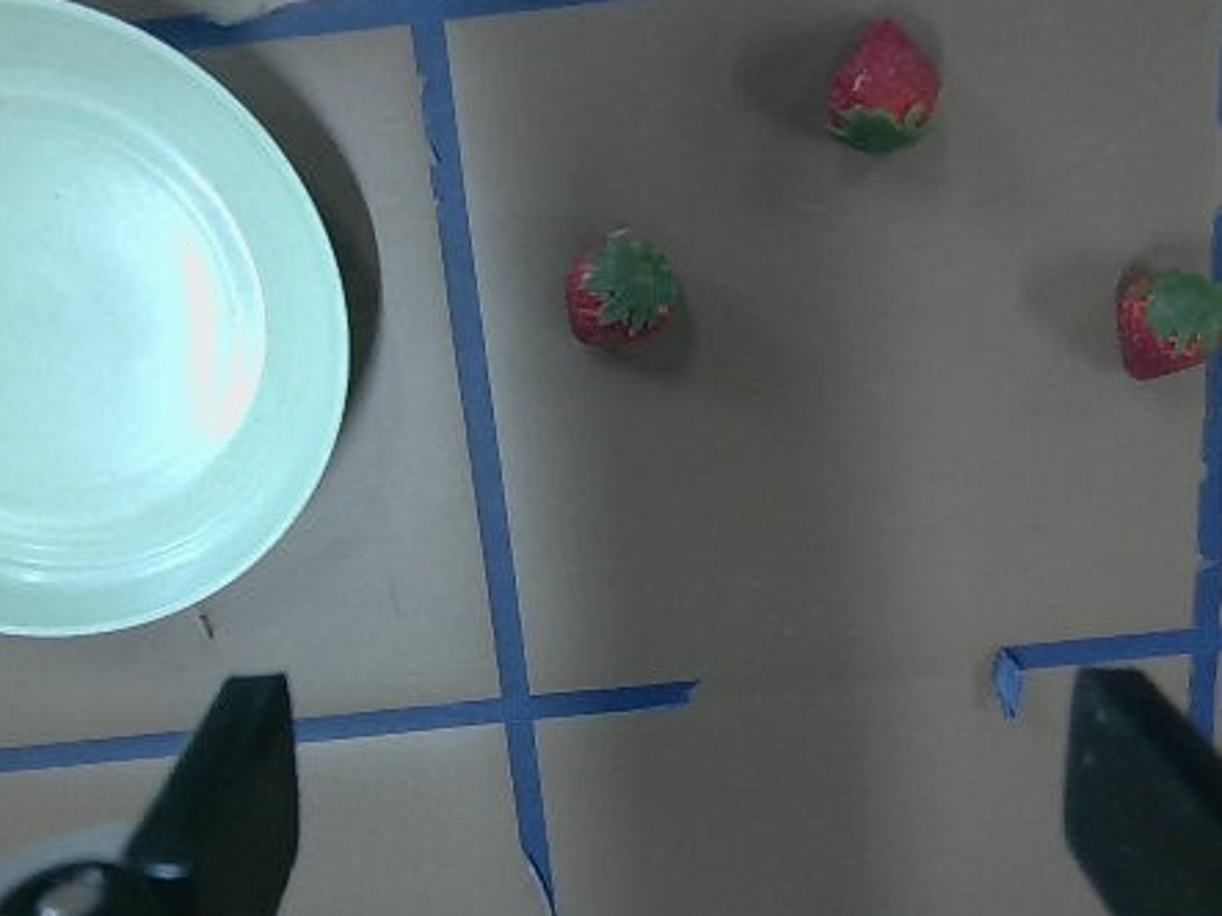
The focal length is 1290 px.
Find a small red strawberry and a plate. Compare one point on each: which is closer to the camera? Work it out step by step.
Small red strawberry: at (884, 89), depth: about 35.5 cm
Plate: at (15, 324), depth: about 39.7 cm
Compare the depths: 35.5 < 39.7
Closer: small red strawberry
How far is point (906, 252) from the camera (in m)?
0.399
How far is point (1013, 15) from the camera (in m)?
0.377
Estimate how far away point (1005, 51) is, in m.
0.380
